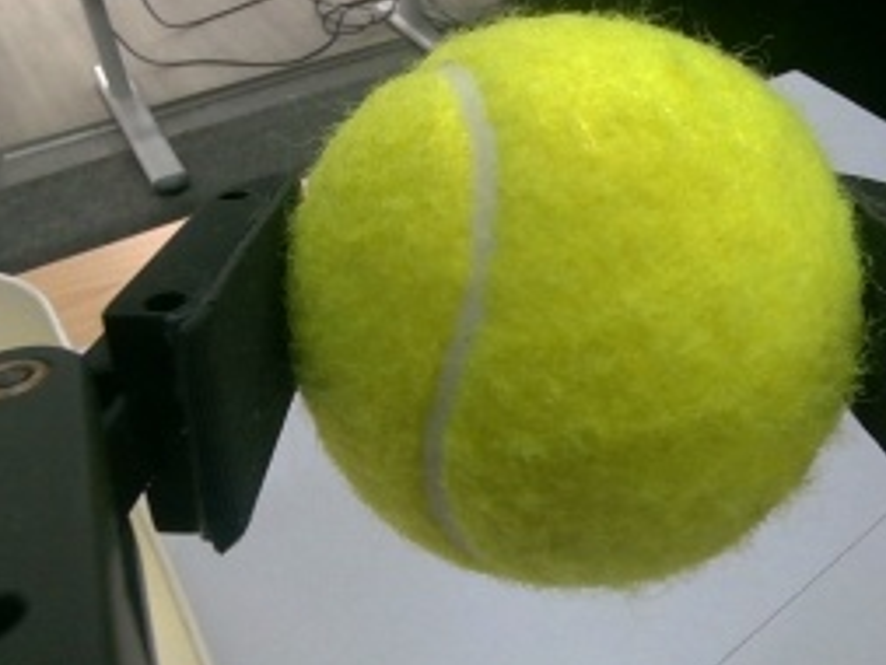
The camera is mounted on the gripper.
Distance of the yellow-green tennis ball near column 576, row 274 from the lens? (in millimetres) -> 75
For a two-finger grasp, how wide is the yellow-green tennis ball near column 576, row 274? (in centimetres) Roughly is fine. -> 7
